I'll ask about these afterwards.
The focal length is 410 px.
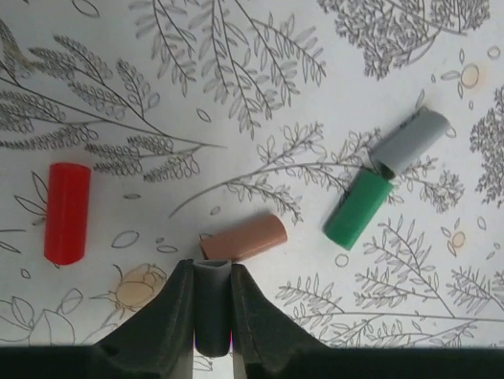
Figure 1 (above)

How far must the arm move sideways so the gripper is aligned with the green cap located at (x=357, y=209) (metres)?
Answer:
0.054 m right
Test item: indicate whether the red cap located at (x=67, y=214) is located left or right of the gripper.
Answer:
left
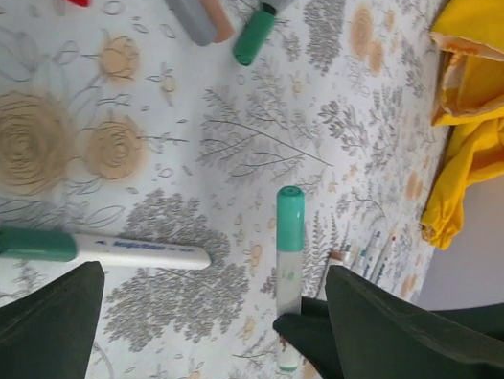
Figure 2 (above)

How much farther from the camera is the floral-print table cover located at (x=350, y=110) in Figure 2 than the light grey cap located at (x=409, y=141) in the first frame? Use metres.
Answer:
0.198 m
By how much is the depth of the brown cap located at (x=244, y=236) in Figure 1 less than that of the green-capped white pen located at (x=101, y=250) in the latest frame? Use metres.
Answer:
0.033 m
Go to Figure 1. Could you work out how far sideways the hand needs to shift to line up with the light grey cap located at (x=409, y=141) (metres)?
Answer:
0.073 m right
